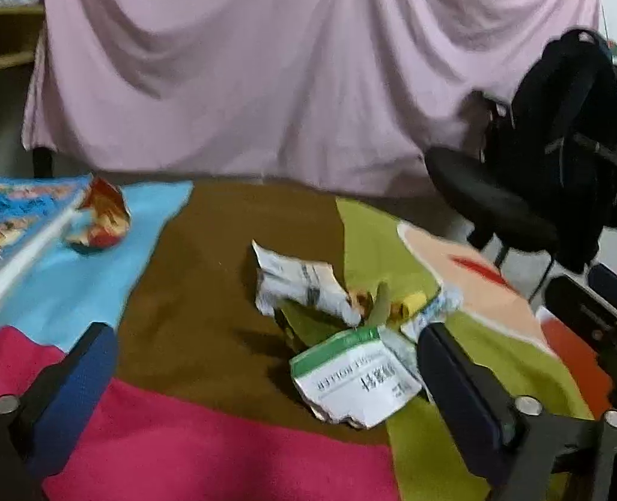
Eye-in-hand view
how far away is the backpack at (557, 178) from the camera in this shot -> 660 mm
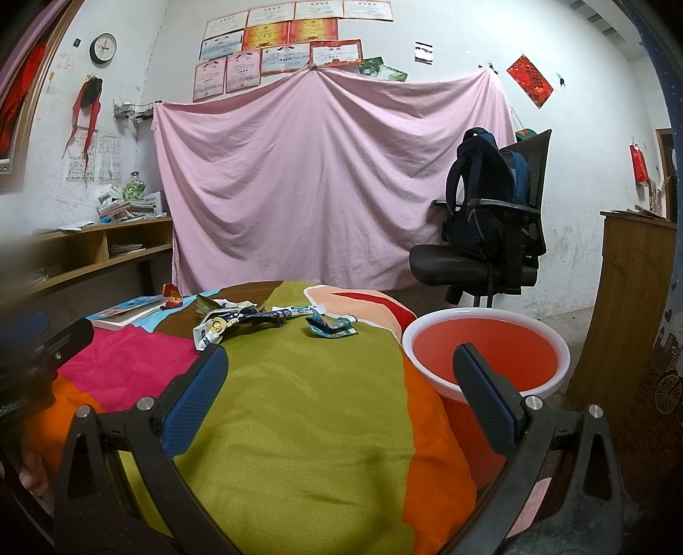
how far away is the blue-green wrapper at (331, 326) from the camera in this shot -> 301 mm
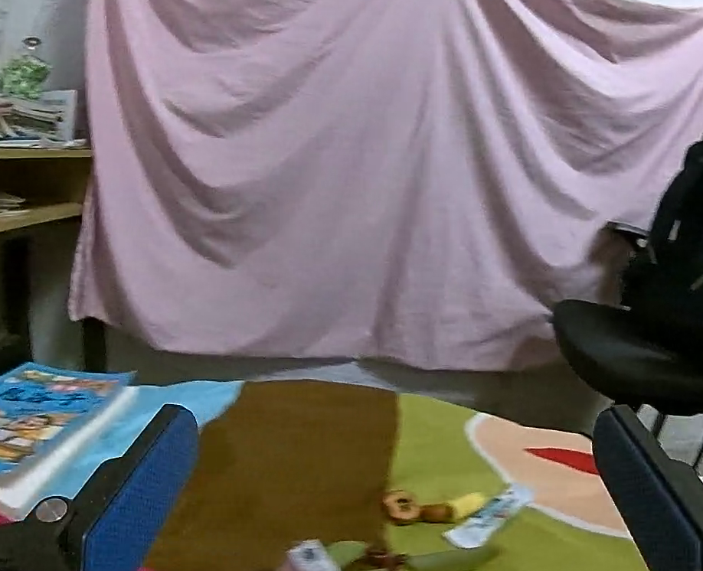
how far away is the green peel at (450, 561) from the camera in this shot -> 236 mm
